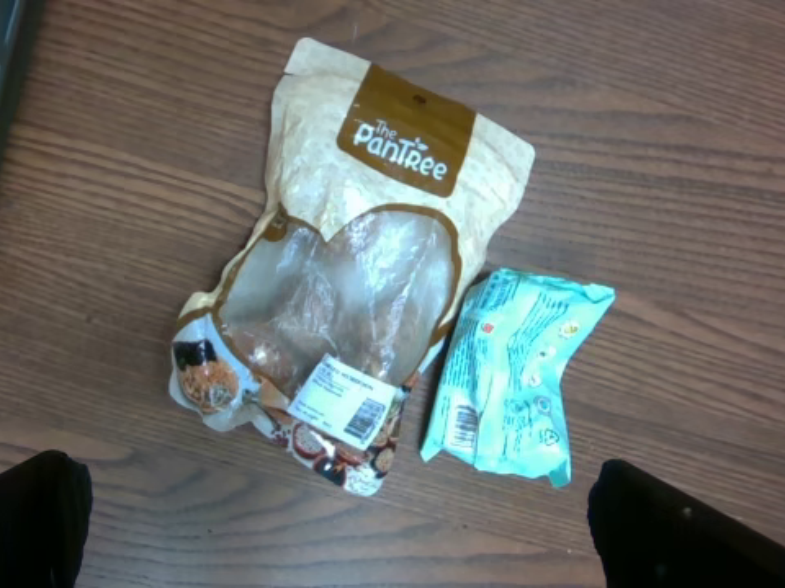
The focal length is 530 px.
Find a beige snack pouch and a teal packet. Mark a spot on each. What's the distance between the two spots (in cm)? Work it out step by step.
Beige snack pouch: pixel (306, 345), depth ≈ 27.4 cm
Teal packet: pixel (532, 316), depth ≈ 28.5 cm
Difference across the image ≈ 12.2 cm
Depth difference = 28.5 − 27.4 = 1.1 cm
Straight-line distance = √(difference across the image² + depth difference²) = √(12.2² + 1.1²) = 12.2 cm
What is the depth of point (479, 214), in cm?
29.7
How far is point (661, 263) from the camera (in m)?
0.33
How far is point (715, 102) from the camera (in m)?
0.33
